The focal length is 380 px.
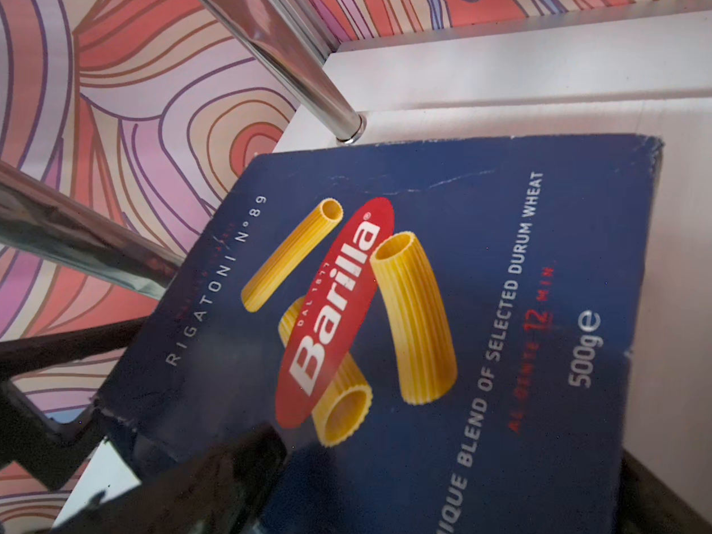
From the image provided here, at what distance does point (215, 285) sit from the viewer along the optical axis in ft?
0.600

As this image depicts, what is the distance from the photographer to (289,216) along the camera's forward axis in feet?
0.597

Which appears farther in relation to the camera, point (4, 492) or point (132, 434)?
point (4, 492)

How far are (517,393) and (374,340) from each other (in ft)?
0.155

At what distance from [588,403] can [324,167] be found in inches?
5.71

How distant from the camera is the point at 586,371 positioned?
0.084m

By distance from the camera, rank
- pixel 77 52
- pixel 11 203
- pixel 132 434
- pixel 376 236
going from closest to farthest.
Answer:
pixel 376 236 → pixel 132 434 → pixel 11 203 → pixel 77 52

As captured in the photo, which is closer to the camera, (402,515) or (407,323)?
(402,515)

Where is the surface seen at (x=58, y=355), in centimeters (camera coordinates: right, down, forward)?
(-11.9, 3.3, 17.5)

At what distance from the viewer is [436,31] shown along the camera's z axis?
0.444 metres

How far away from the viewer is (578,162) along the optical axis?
111mm

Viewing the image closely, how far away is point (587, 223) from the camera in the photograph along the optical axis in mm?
100

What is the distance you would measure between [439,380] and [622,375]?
45 millimetres

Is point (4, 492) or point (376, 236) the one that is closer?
point (376, 236)

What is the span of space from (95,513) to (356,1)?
1.819 ft

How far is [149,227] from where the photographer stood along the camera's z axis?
518mm

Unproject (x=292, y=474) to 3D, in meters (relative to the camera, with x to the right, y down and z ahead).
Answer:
(-0.017, 0.056, 0.116)

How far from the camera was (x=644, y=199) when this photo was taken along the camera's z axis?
96 millimetres

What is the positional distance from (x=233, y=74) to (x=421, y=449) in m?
0.553

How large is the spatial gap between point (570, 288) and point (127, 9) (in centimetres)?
54.3

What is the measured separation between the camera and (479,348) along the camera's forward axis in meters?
0.102

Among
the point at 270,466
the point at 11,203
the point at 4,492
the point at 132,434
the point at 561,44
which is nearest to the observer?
the point at 270,466

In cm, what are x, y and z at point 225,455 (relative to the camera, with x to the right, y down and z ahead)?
(-3.1, 4.3, 10.0)
